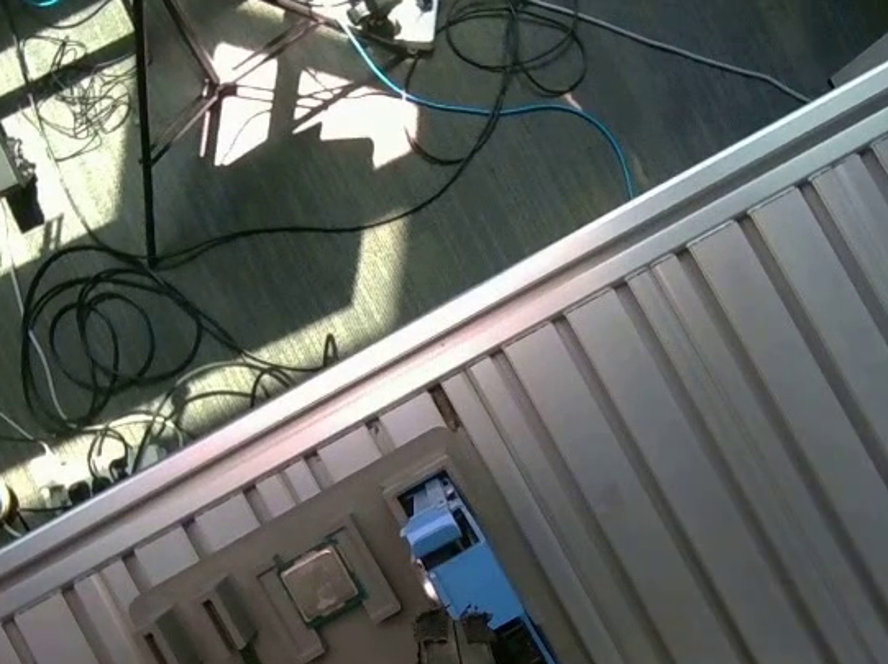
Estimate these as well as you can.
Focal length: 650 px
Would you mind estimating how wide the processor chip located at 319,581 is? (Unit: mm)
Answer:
Around 33 millimeters, I'd say.
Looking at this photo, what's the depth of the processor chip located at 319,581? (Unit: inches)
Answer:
14 inches or so.
